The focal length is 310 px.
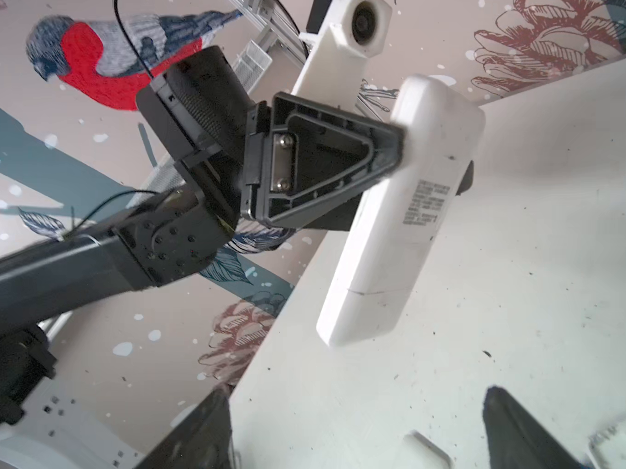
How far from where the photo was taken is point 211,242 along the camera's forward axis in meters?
0.257

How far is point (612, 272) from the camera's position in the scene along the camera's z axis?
214 millimetres

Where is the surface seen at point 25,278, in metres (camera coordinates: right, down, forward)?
(-0.212, 0.030, 0.269)

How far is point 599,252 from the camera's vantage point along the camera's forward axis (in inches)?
8.99

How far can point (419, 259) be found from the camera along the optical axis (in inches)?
6.14

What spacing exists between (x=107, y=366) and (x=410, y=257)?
792mm

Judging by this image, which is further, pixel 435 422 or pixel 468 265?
pixel 468 265

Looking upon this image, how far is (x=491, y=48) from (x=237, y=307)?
726 millimetres

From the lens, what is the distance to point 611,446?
0.558 ft

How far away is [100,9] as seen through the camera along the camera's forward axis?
0.664m

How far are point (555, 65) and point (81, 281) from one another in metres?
0.598

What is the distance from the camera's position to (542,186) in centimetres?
30.7

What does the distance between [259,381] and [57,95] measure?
64.6cm

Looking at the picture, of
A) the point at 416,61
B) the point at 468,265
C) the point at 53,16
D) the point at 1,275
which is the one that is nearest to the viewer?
the point at 1,275

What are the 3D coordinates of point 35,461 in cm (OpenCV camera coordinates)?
(-26.3, 20.5, 35.0)

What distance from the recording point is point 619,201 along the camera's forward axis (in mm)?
233

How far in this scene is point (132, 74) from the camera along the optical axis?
27.20 inches

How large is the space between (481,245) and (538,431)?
31.1cm

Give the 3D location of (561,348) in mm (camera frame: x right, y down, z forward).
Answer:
(197, 85, 220)

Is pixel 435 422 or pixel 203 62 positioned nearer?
pixel 203 62

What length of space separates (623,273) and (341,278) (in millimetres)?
232

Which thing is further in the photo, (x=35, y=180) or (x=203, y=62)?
(x=35, y=180)

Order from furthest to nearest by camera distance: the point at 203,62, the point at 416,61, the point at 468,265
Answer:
1. the point at 416,61
2. the point at 468,265
3. the point at 203,62
